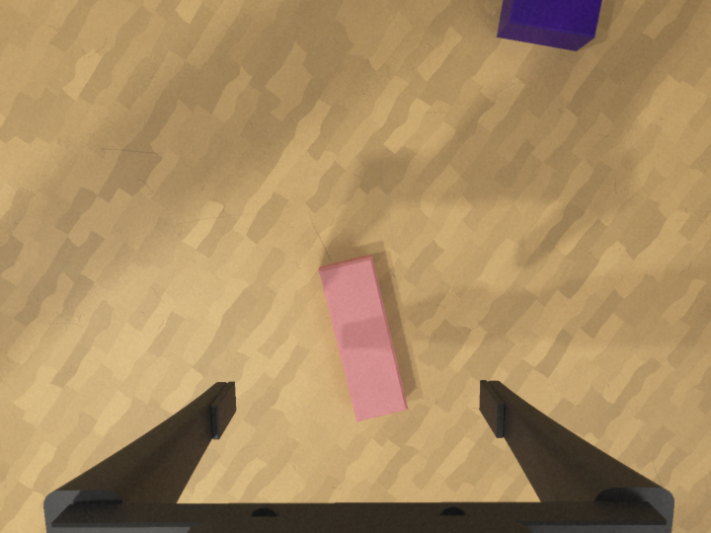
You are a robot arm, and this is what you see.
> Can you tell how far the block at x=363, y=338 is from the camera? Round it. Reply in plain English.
It's about 21 cm away.
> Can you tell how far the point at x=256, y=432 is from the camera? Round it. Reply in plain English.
It's about 23 cm away.
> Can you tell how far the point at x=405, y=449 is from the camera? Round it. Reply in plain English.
It's about 23 cm away.
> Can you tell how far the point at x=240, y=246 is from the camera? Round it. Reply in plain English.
It's about 21 cm away.
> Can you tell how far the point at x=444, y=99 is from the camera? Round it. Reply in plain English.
It's about 21 cm away.
